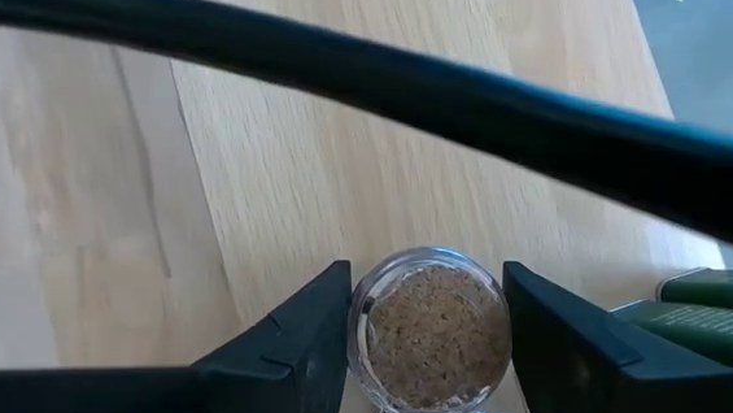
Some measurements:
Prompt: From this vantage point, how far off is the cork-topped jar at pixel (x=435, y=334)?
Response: 9.0 centimeters

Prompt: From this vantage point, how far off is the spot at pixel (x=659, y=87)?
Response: 16.8 centimeters

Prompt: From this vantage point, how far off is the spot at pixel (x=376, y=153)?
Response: 14.7 centimeters

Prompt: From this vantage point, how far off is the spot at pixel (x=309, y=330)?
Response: 6.9 centimeters

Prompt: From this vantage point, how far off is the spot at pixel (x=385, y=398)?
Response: 8.8 centimeters

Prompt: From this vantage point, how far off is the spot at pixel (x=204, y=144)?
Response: 13.9 centimeters

